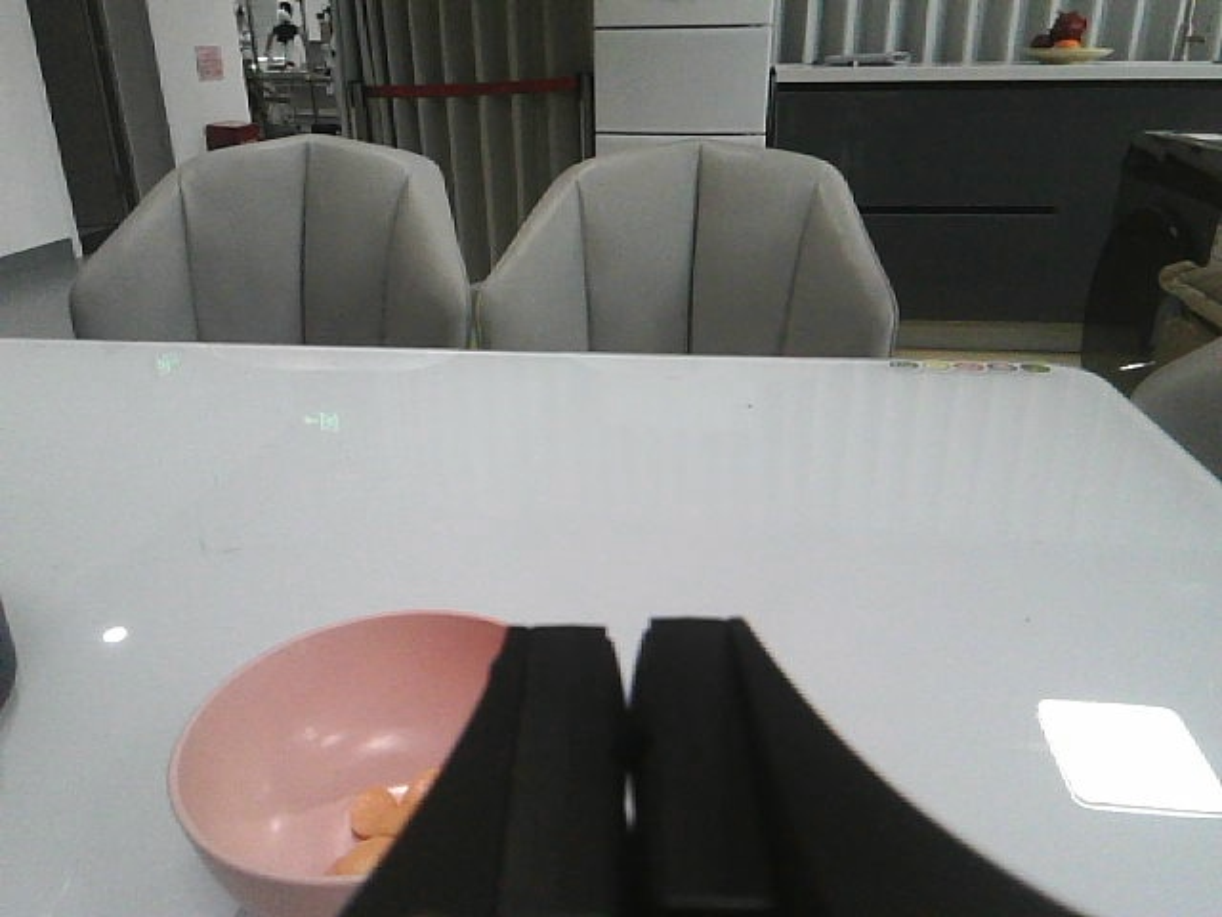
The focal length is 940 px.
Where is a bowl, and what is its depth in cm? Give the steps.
Position in the image: (325, 747)
Edges: (235, 672), (404, 787)
Apparent span = √((404 − 235)² + (787 − 672)²) = 204 px
Physical span ≈ 7.8 cm
Depth = focal length × physical span / apparent span = 940 × 7.8 / 204 = 35.9 cm
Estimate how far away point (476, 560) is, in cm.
53.7
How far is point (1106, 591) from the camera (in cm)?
50.3
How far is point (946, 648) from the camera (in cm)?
45.6
